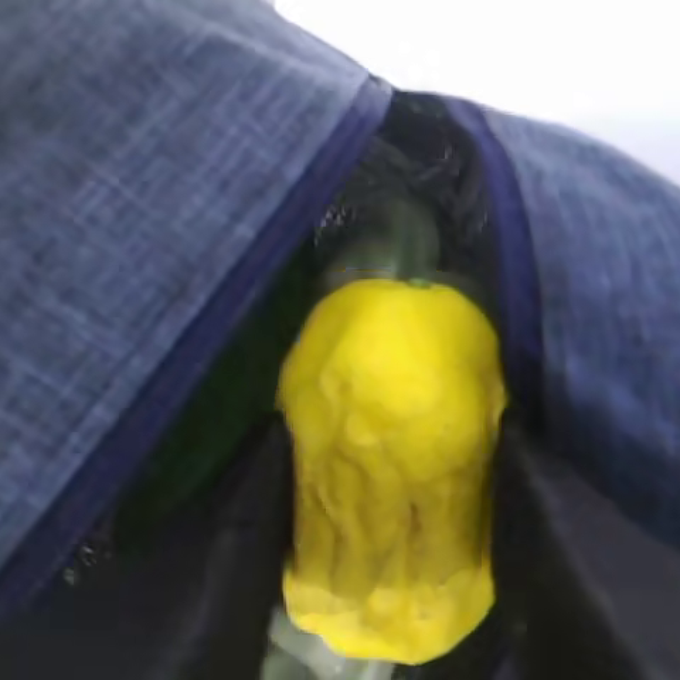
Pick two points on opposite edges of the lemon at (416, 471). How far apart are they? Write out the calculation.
True span ≈ 2.8 cm
Edge pixels: (295, 471), (490, 471)
Span in pixels = 490 − 295 = 195 px
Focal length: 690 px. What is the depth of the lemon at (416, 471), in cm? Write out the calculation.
Distance = focal length × true span ÷ span in pixels = 690 × 2.8 ÷ 195 = 9.9 cm
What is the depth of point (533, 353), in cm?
9.8
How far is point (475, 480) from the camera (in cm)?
9.8
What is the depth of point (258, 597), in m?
0.093
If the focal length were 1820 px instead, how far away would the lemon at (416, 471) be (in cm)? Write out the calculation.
Distance = focal length × true span ÷ span in pixels = 1820 × 2.8 ÷ 195 = 26.1 cm
